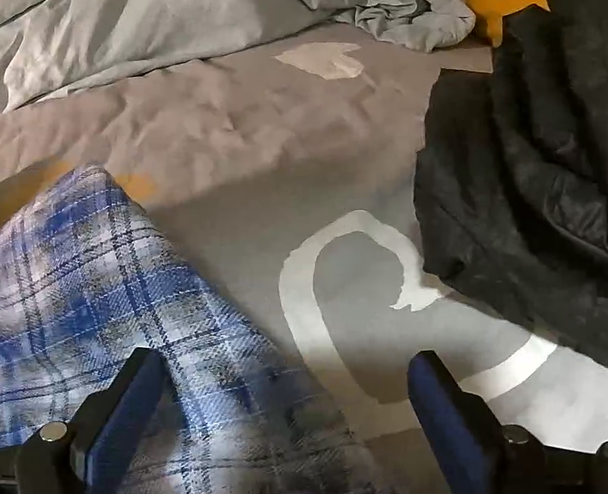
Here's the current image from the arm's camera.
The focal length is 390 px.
How far away from the viewer does the spot at (504, 198) sit? No need to be exact.
Answer: 13 centimetres.
Compute the depth of the spot at (447, 439) in camera coordinates. No need to be exact.
Answer: 8 centimetres.
Kindly provide the distance between the spot at (504, 198) and the spot at (340, 204). No need to be exact.
Answer: 10 centimetres.
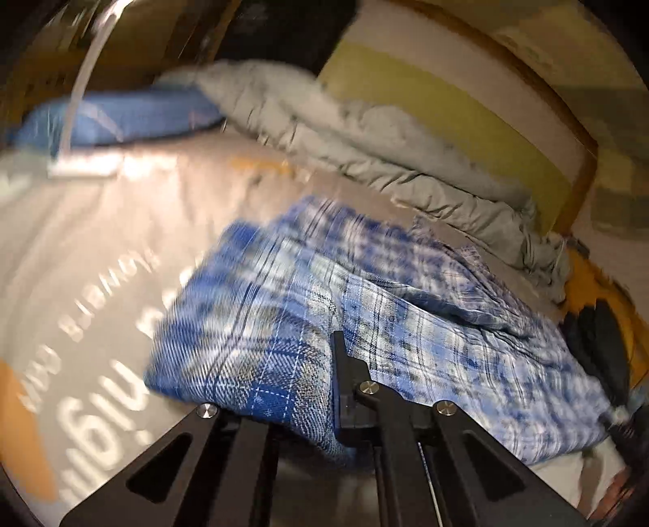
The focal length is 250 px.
How far away from the viewer does the spot at (196, 179) sit? No need to be exact.
Answer: 31 centimetres.
Compute the depth of the spot at (516, 144) in camera coordinates. No need to be exact.
Answer: 81 centimetres.
Kindly provide the distance between the spot at (341, 240) and the spot at (216, 341). No need to be exact.
Answer: 22 centimetres.
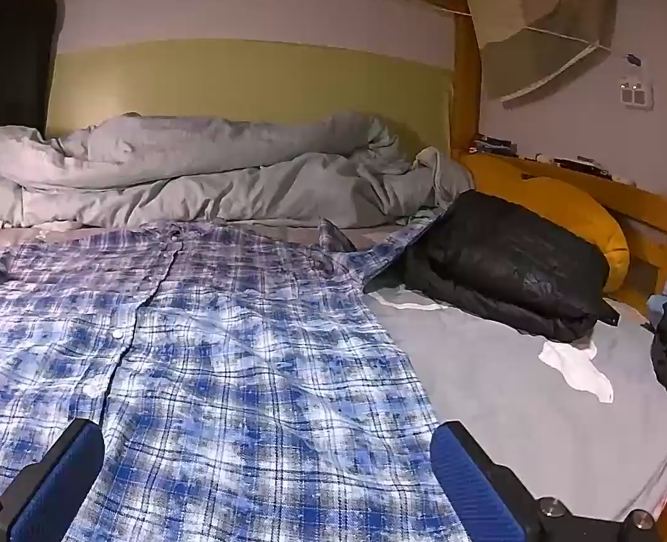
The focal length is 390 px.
How far away from the viewer does the spot at (484, 245) sit? No need to be exact.
Answer: 50 centimetres.
Compute the depth of the spot at (373, 200) in camera coordinates. No need to be exact.
Answer: 101 centimetres.
Kindly provide the distance between the spot at (435, 9) and the spot at (373, 200). No need to be exact.
Answer: 92 centimetres.
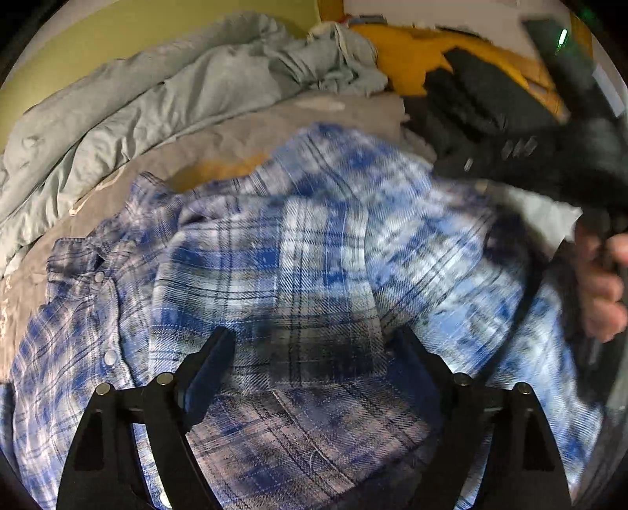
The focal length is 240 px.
How far away from the viewer does the spot at (313, 221) sit? No need to be exact.
Answer: 14 centimetres.
Compute the depth of the spot at (277, 348) in camera coordinates. No need to be exact.
Answer: 11 centimetres.
Kindly provide the distance between the spot at (313, 221) and the spot at (415, 133). No need to be exact.
Answer: 26 centimetres.
